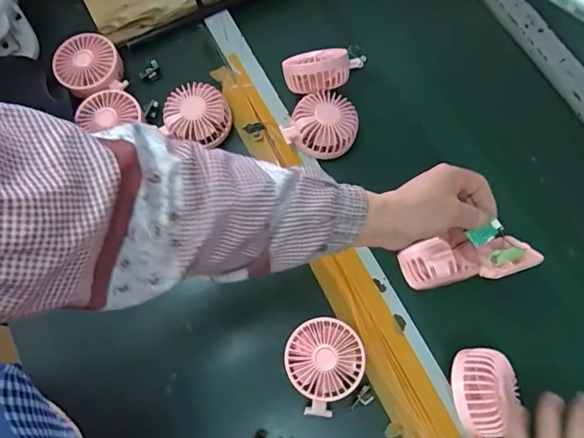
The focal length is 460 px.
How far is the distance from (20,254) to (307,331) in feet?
1.198

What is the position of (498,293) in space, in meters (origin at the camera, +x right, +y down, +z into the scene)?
(0.253, 0.091, 0.569)

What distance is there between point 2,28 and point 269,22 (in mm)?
380

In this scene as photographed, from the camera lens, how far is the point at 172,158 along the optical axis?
11.95 inches

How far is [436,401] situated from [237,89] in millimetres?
483

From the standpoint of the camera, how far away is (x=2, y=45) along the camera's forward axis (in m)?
0.695

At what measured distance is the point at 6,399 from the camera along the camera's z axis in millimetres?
262

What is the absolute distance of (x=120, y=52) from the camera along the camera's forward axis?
2.286 feet

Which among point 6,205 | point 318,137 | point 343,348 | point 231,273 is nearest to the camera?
point 6,205

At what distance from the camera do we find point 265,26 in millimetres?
744

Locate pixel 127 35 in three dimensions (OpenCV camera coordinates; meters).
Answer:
(-0.242, -0.271, 0.685)

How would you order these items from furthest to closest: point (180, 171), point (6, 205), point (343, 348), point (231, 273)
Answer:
point (343, 348), point (231, 273), point (180, 171), point (6, 205)

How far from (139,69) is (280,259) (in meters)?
0.475

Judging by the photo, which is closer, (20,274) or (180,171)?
(20,274)

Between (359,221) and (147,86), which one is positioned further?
(147,86)

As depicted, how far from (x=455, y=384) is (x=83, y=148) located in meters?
0.419

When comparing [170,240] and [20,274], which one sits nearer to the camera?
[20,274]

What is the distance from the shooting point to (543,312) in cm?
57.1

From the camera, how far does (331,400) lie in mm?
509

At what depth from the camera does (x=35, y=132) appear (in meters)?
0.244

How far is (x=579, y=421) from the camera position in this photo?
0.422 meters

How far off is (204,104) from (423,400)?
46.2cm

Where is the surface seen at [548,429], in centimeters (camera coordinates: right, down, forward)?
(23.6, 19.4, 42.7)
